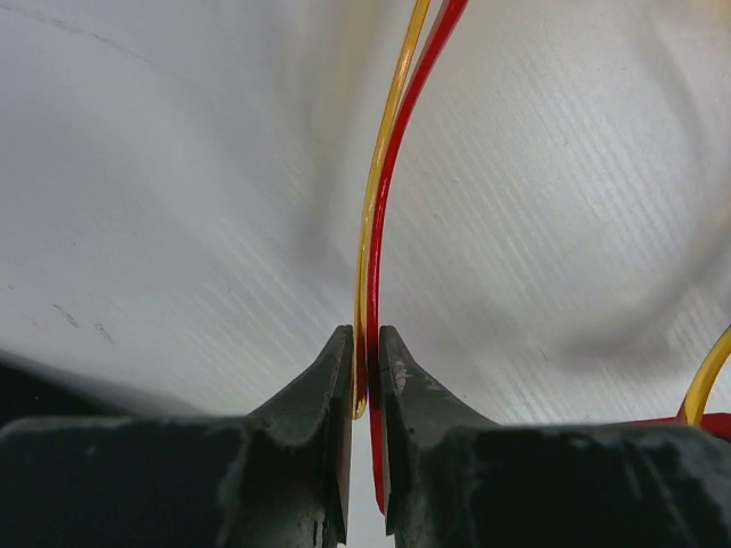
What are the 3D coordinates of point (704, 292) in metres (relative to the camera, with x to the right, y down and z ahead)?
(0.129, 0.008, 0.172)

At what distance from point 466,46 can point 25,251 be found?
0.577ft

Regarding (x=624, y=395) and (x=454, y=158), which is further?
(x=624, y=395)

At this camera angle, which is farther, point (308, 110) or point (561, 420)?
point (561, 420)

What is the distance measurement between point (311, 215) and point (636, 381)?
6.16 inches

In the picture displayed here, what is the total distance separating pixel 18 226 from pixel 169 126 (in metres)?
0.074

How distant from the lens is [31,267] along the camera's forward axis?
17.2 centimetres

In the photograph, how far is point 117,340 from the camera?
187 millimetres

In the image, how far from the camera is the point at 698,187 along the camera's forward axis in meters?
0.153

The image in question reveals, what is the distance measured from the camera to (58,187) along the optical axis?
0.515ft

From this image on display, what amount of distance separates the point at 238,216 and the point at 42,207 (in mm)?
72

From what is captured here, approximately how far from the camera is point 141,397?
0.201 meters

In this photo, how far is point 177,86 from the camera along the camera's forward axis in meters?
0.141

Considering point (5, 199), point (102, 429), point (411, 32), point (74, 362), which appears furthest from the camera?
point (74, 362)

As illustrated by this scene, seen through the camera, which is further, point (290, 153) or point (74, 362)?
point (74, 362)

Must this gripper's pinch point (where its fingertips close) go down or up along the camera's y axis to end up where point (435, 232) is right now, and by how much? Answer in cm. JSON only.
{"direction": "up", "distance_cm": 3.4}

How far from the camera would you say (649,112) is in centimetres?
14.3

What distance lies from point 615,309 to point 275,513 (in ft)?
0.554

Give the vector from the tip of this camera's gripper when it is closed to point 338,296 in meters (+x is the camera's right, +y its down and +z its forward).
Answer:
(-0.011, -0.010, 0.026)

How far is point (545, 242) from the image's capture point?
0.163 metres

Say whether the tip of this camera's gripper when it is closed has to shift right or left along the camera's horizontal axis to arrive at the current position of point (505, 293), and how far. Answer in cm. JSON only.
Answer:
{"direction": "right", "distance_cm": 5.4}

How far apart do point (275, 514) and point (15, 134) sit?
0.551 ft

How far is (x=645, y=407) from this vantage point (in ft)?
0.651

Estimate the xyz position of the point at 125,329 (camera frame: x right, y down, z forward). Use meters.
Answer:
(-0.103, 0.023, 0.184)

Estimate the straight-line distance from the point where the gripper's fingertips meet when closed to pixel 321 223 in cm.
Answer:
4.2

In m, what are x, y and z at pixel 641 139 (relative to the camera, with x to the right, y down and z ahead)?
(0.089, -0.044, 0.146)

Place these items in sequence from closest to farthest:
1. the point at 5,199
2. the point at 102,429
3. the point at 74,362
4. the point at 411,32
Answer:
the point at 102,429 → the point at 411,32 → the point at 5,199 → the point at 74,362
